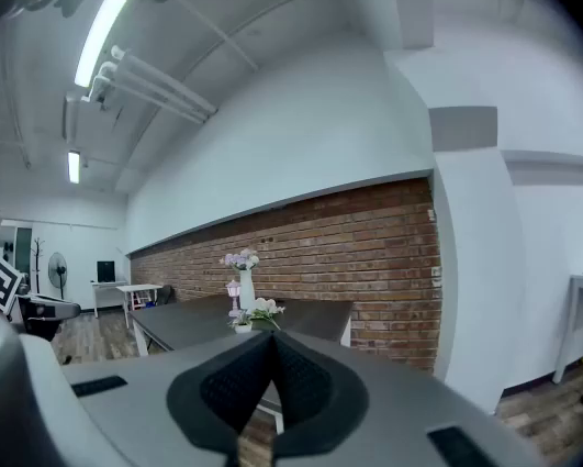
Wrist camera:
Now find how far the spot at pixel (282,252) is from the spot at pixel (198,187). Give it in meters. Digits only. 1.131
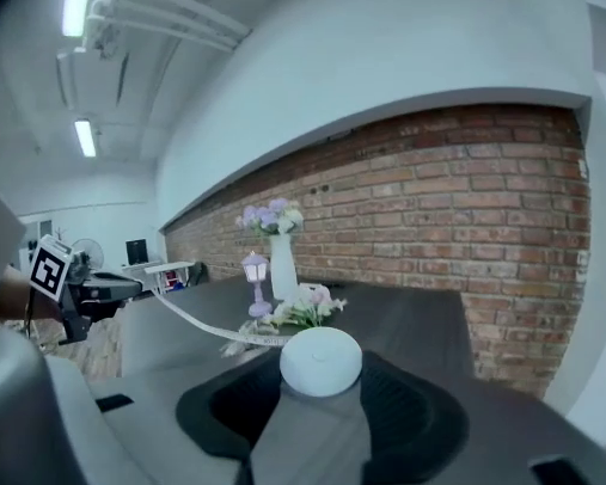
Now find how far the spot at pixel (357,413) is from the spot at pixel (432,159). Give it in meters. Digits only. 0.737
